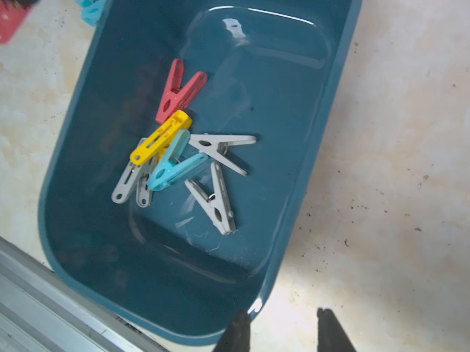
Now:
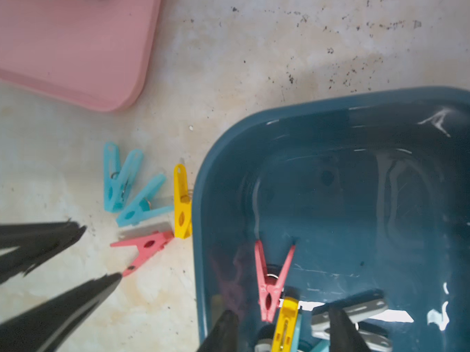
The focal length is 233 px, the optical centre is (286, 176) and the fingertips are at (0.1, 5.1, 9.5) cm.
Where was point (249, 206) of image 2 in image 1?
[183, 33]
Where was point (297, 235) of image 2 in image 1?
[212, 72]
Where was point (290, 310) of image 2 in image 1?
[180, 119]
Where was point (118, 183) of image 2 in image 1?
out of view
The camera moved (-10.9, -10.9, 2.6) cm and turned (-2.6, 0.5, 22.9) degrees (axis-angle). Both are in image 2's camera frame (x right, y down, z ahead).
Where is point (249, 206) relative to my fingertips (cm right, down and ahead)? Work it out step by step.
In image 1: (183, 33)
Lens distortion: small, but non-square pixels can throw off triangulation
Depth by eye ≈ 17.9 cm
Right of the camera ≈ -2.8 cm
Down from the camera ≈ 2.1 cm
Offset = (right, down, depth) − fingertips = (-2.8, 2.1, 17.9) − (0.1, 5.1, 9.5) = (-2.9, -3.0, 8.4) cm
If I closed now, would that point be between the fingertips? no
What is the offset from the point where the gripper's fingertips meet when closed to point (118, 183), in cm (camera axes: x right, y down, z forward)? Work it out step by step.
In image 1: out of view, so can't triangulate
Depth by eye ≈ 19.8 cm
Right of the camera = (x − centre x) × depth ÷ focal length = (118 − 286) × 19.8 ÷ 233 = -14.3 cm
Down from the camera = (y − centre y) × depth ÷ focal length = (183 − 176) × 19.8 ÷ 233 = 0.6 cm
Offset = (right, down, depth) − fingertips = (-14.3, 0.6, 19.8) − (0.1, 5.1, 9.5) = (-14.4, -4.5, 10.3) cm
If I closed now, would that point be between the fingertips? no
